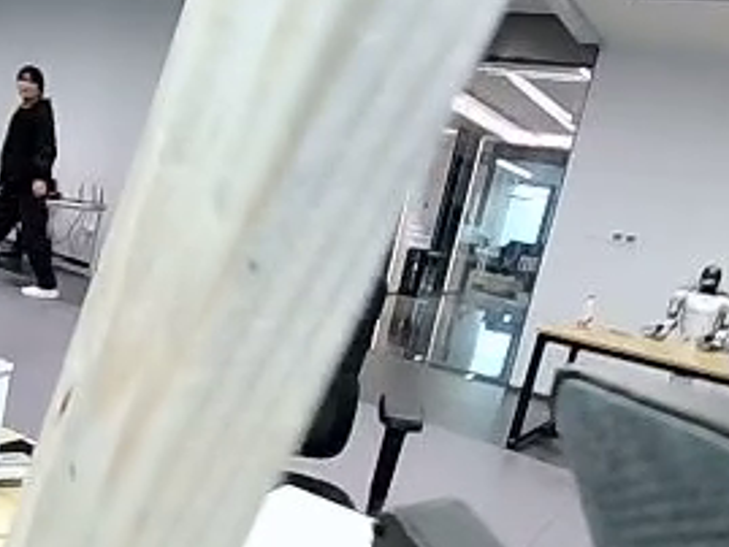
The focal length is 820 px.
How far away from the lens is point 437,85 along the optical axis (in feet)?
0.242

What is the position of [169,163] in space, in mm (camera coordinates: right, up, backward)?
(-16, 9, -68)

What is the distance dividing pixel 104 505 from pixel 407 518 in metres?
0.130

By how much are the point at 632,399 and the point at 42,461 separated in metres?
0.058

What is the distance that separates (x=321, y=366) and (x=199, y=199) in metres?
0.018

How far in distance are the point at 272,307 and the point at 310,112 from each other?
1.6cm

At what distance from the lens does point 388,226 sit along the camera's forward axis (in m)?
0.075

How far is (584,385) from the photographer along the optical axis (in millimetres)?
89

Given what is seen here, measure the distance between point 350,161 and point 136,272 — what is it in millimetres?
20

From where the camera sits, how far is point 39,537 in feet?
0.251

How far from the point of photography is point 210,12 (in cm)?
6.8

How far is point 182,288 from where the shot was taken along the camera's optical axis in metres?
0.067

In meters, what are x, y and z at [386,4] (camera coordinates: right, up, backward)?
(0.001, 0.021, -0.068)

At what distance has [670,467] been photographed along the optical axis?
0.077 meters

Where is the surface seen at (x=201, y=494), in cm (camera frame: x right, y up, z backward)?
(-1.4, -1.9, -6.9)

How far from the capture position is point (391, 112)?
0.071m

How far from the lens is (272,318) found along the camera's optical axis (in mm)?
70
